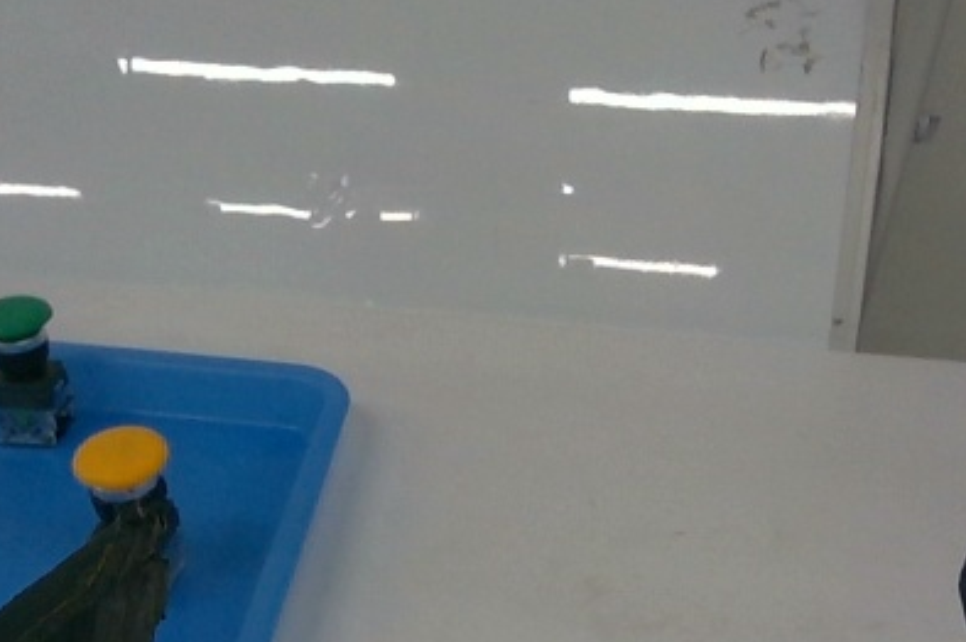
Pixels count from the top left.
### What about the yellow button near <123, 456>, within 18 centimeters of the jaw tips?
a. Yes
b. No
b

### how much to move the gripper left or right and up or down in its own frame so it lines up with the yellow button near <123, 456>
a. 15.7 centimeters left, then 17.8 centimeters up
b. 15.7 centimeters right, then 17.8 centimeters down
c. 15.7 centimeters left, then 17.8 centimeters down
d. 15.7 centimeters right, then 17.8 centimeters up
c

